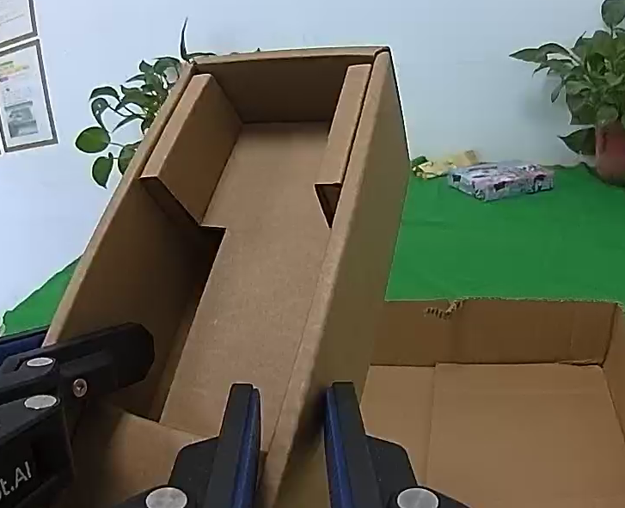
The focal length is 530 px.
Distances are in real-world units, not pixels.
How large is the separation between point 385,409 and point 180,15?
4.522 feet

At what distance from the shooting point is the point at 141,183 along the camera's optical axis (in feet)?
0.596

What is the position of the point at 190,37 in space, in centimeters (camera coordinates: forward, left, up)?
(149.1, 36.7, 65.8)

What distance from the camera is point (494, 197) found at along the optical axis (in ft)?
3.804

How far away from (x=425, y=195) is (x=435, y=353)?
2.284 feet

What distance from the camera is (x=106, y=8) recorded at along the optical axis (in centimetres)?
151.1

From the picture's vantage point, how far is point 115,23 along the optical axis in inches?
59.95

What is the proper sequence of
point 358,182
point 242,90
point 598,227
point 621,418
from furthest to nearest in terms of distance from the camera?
point 598,227 → point 621,418 → point 242,90 → point 358,182

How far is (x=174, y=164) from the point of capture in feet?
0.621

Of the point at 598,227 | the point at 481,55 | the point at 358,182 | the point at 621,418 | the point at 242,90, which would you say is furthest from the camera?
the point at 481,55

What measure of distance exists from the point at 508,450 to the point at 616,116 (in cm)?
95.2

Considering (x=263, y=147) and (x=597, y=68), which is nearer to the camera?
(x=263, y=147)

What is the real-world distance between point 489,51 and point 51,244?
1.704 m

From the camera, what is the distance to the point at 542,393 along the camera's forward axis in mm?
522

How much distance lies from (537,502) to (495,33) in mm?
1252

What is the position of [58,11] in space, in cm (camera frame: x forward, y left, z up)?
(154.4, 87.1, 83.7)

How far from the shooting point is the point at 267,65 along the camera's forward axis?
0.208 metres

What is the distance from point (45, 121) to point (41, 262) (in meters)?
0.588

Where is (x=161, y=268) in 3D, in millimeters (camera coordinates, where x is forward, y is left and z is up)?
(189, 55, -5)

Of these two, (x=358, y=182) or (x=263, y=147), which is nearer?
(x=358, y=182)

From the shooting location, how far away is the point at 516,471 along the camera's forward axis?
433 mm

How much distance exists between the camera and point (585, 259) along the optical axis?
849 mm
